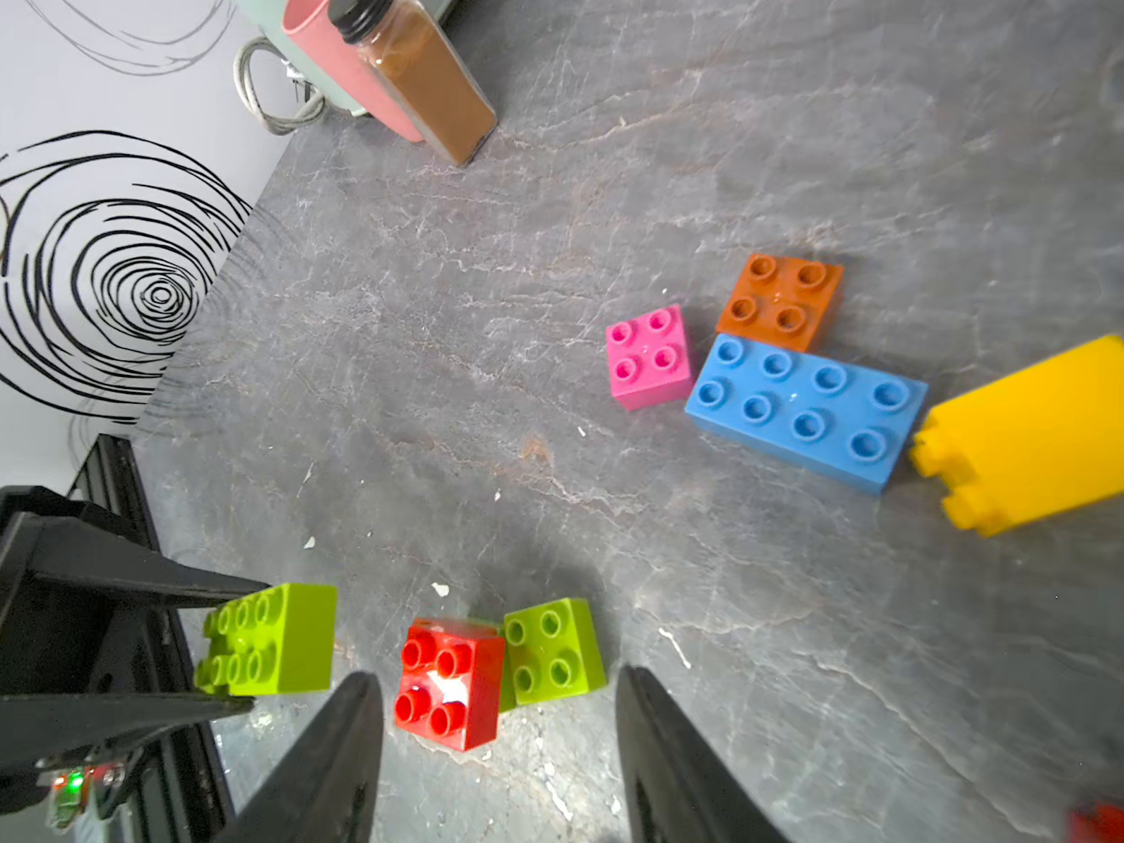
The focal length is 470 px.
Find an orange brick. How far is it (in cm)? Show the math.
Location: (781, 304)
Edges: (769, 344), (789, 258)
Span in the image = √((789 - 769)² + (344 - 258)²) = 88 px
Real span ≈ 3.1 cm
Depth = focal length × real span / span in the image = 470 × 3.1 / 88 = 16.6 cm
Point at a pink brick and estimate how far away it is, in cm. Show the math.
Location: (649, 348)
Edges: (639, 318), (656, 403)
Span in the image = √((656 - 639)² + (403 - 318)²) = 87 px
Real span ≈ 3.4 cm
Depth = focal length × real span / span in the image = 470 × 3.4 / 87 = 18.4 cm
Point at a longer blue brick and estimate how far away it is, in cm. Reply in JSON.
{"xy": [828, 413], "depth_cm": 15.3}
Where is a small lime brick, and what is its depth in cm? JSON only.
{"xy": [555, 666], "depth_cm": 17.8}
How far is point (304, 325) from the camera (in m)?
0.395
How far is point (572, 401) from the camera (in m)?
0.231
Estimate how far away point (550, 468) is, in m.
0.228
